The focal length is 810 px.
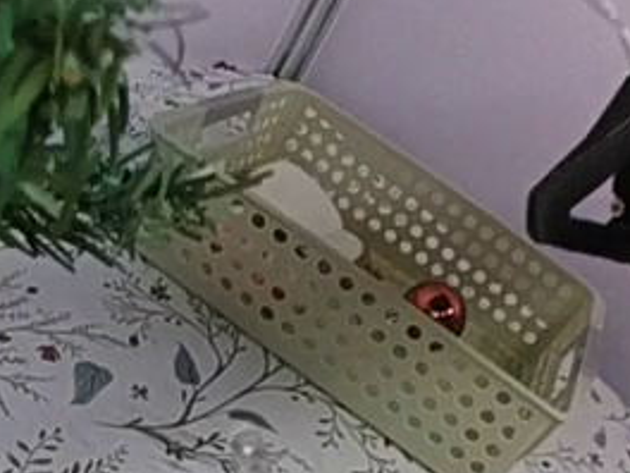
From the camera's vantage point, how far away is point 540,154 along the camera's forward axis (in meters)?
0.765

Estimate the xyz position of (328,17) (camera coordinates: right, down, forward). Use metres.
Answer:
(0.016, -0.246, 0.899)

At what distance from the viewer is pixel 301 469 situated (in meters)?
0.406

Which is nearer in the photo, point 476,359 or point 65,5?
point 65,5

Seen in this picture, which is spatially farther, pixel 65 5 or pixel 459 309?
pixel 459 309

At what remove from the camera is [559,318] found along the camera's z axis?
23.40 inches

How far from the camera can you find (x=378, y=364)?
1.453ft

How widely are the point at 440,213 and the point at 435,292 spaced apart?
0.091 m

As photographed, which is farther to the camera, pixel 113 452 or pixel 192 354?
pixel 192 354

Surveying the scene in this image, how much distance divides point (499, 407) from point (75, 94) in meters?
0.370

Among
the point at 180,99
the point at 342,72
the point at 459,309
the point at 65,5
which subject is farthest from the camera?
the point at 342,72

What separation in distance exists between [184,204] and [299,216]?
0.392 metres

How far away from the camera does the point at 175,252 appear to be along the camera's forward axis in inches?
18.69

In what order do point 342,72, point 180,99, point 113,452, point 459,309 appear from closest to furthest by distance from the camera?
point 113,452 < point 459,309 < point 180,99 < point 342,72

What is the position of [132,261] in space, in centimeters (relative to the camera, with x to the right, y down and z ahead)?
(-11.0, 1.4, 48.2)

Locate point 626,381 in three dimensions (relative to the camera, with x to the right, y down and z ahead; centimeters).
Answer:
(29.2, 13.0, 71.4)

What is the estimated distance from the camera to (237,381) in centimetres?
43.9

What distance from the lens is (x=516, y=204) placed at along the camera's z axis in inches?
30.87

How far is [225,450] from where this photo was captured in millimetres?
391

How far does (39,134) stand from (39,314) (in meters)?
0.341

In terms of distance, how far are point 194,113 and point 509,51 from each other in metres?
0.401

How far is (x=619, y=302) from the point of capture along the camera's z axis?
71.7 centimetres

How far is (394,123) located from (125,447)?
0.575 meters
